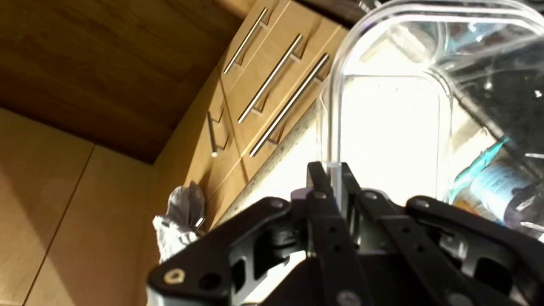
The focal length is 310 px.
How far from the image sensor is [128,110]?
3.883ft

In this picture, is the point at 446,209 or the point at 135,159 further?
the point at 135,159

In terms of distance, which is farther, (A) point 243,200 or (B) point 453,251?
(A) point 243,200

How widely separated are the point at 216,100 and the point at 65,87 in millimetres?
611

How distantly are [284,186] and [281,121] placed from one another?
0.102 metres

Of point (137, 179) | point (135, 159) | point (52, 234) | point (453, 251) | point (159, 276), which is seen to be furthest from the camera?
point (135, 159)

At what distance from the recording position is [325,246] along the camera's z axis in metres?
0.090

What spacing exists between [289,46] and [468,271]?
0.518 metres

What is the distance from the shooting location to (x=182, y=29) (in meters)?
1.078

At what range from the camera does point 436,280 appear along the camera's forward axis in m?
0.074

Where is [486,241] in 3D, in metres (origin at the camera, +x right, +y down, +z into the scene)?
(0.068, 0.028, 0.100)

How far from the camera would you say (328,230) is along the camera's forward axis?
0.097m

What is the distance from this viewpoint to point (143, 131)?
1.243 meters

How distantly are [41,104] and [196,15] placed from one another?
630 mm

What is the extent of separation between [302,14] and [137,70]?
741 mm

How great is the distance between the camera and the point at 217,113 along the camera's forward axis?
80.4 cm

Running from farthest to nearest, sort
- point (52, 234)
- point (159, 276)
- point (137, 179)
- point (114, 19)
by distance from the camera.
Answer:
1. point (137, 179)
2. point (114, 19)
3. point (52, 234)
4. point (159, 276)

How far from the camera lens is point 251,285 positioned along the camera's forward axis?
0.352 feet

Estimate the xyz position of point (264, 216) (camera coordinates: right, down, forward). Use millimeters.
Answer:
(-3, 23, 112)

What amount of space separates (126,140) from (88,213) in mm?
420

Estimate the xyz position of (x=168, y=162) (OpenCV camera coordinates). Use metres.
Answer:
(-0.354, 0.030, 1.048)

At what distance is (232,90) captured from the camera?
30.87 inches

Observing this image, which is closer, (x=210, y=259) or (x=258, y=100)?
(x=210, y=259)
